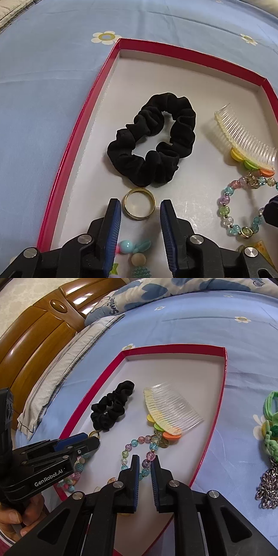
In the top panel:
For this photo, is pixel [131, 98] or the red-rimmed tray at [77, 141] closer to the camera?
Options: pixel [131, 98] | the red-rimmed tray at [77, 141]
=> the red-rimmed tray at [77, 141]
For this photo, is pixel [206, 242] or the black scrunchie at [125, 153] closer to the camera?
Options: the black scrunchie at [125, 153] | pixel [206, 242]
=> pixel [206, 242]
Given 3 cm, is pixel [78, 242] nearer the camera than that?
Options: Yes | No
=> No
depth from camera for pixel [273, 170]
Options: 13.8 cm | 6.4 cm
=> 13.8 cm
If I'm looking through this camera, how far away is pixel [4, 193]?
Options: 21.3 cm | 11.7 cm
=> 11.7 cm
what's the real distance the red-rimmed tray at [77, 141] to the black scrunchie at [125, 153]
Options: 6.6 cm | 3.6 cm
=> 3.6 cm
